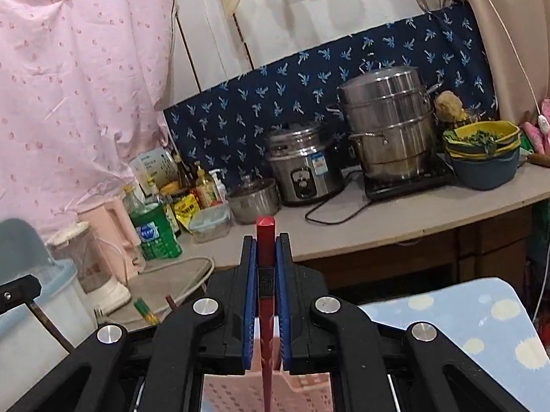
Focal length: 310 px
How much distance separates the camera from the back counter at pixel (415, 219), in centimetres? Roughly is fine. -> 72 centimetres
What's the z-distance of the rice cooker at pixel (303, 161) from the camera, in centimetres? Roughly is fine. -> 102 centimetres
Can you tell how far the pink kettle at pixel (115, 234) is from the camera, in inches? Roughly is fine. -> 32 inches
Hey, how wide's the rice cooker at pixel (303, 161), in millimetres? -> 219 millimetres
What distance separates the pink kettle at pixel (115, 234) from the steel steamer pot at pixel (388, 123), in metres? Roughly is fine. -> 0.84 metres
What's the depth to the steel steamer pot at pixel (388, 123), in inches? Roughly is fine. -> 32 inches
